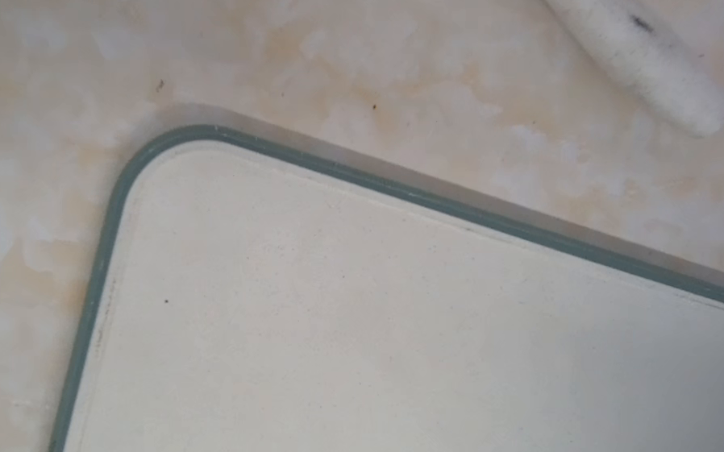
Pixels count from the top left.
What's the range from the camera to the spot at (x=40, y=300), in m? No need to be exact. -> 0.18 m
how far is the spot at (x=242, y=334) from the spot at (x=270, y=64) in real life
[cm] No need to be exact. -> 10 cm
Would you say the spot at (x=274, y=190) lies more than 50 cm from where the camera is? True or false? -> false
